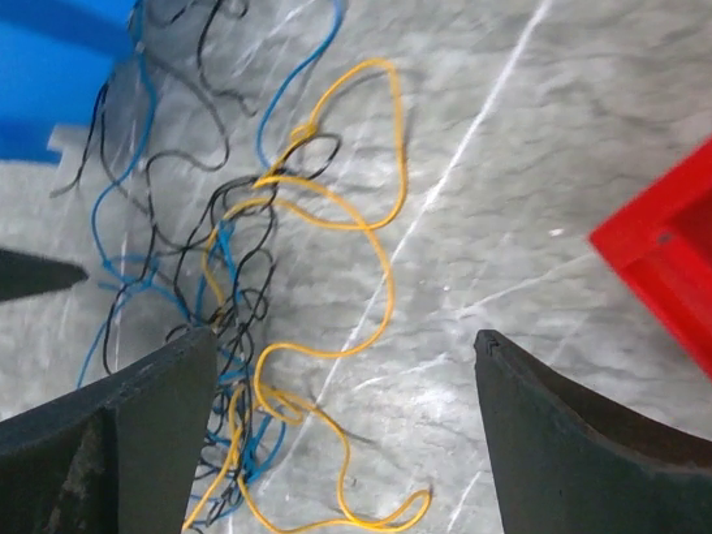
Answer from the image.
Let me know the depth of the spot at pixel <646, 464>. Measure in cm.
6.0 centimeters
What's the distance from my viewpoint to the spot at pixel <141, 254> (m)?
0.293 meters
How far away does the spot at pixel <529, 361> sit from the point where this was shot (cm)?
11.5 centimeters
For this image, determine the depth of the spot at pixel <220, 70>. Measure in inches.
10.5 inches
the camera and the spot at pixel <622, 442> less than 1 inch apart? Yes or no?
No
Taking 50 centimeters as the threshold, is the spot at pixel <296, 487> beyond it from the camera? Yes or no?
No
